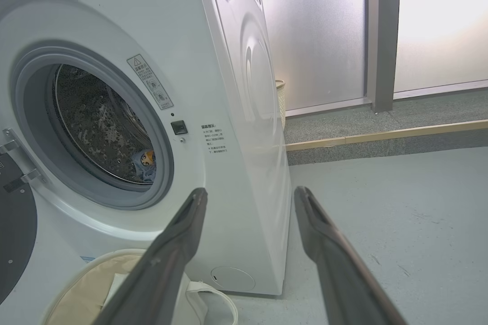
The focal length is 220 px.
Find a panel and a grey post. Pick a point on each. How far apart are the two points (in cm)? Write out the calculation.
Panel: pixel (463, 41), depth ~ 96.8 cm
Grey post: pixel (380, 54), depth ~ 98.1 cm
Gap across the image ~ 40.7 cm
Depth gap = 98.1 - 96.8 = 1.3 cm
Straight-line distance = sqrt(gap across the image**2 + depth gap**2) = sqrt(40.7**2 + 1.3**2) = 40.7 cm
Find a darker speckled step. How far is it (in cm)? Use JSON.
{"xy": [414, 112], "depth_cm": 102.7}
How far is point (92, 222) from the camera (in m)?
0.556
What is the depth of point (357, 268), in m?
0.069
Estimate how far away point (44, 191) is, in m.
0.534
